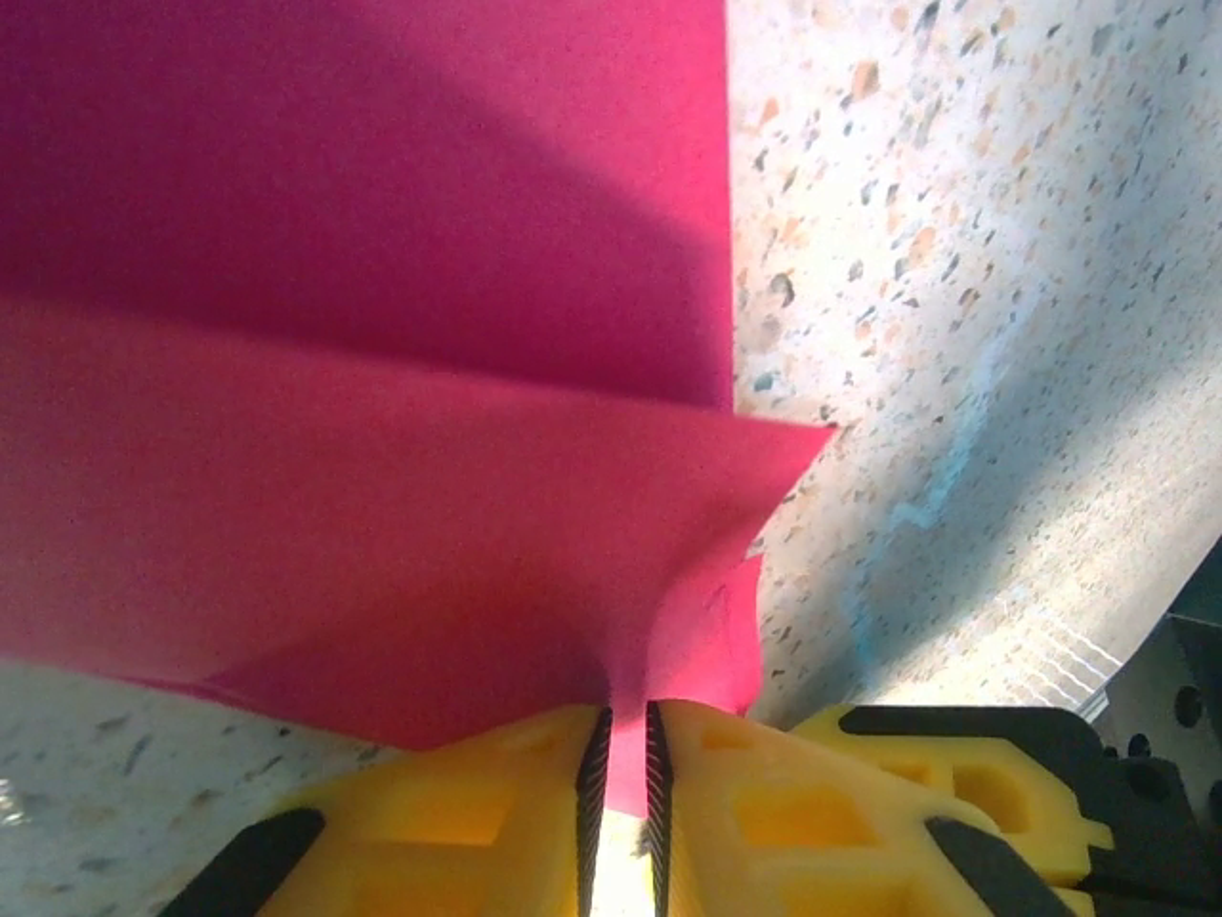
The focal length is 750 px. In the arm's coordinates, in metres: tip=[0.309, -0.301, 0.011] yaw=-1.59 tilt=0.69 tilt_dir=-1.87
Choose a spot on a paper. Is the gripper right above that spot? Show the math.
Paper: pixel (384, 383)
Where the gripper would land: (615, 724)
Offset right in the picture ≈ -0.019 m
Offset up in the picture ≈ 0.057 m
Picture right, in the arm's axes = (cos(yaw), sin(yaw)) = (cos(-1.59), sin(-1.59)) = (-0.019, -1.000)
Picture up, in the arm's axes = (-sin(yaw), cos(yaw)) = (1.000, -0.019)
Move = offset right * picture right + offset up * picture up = -0.019 * (-0.019, -1.000) + 0.057 * (1.000, -0.019) = (0.057, 0.018) m
Goal = tip + move = (0.309, -0.301) + (0.057, 0.018) = (0.366, -0.283) m
Distance to move = sqrt(0.057^2 + 0.018^2) = 0.060 m
Lined up (within 0.02 m)? 0.060 >= 0.02, so no
